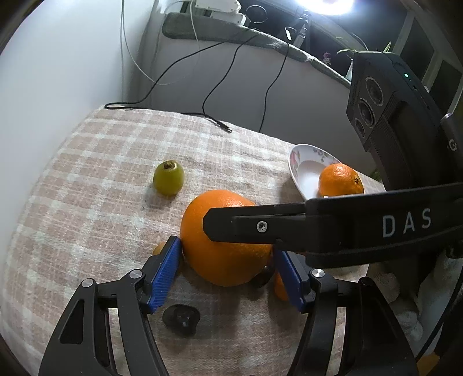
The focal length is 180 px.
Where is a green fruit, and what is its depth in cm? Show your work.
Location: (168, 182)
Edge pixels: (163, 195), (174, 160)
Size in the image = sqrt((174 - 163)^2 + (195 - 160)^2) = 37 px
Physical size: about 3.6 cm
Depth = focal length * physical size / size in the image = 180 * 3.6 / 37 = 17.5 cm
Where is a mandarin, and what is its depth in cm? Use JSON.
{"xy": [341, 181], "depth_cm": 20.0}
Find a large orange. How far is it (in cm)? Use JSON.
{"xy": [223, 252], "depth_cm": 10.0}
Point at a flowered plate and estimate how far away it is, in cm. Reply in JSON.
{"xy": [304, 171], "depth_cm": 25.8}
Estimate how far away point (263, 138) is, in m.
0.312
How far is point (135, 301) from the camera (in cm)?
5.5
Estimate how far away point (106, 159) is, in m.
0.174
